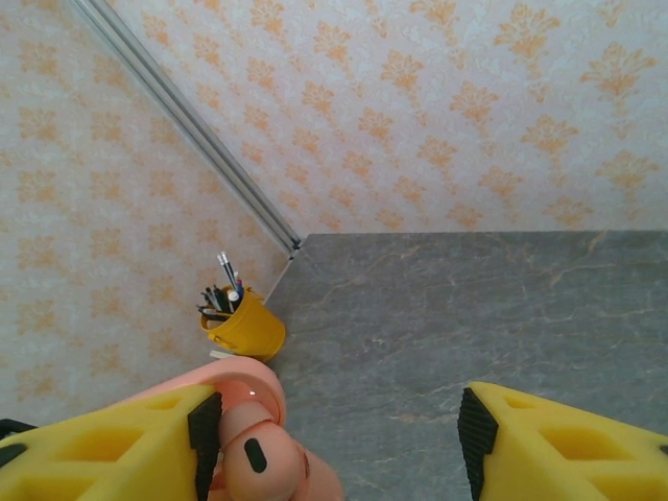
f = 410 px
**Is the spot at pixel column 150, row 461 farther from the camera than the spot at pixel column 290, row 320, or is it the other way around?**
The spot at pixel column 290, row 320.

**Looking at this photo, what's the depth of the spot at pixel column 463, row 353?**
51.9 cm.

**When you look at this picture and think about how far things are from the camera, which would you say is nearer, the spot at pixel column 391, row 394 or the spot at pixel column 486, row 21?**
The spot at pixel column 486, row 21.

**What's the range from the camera to the spot at pixel column 343, row 473?**
49.4 cm.

**Report the depth value at the spot at pixel column 636, row 110.**
40.8 cm.

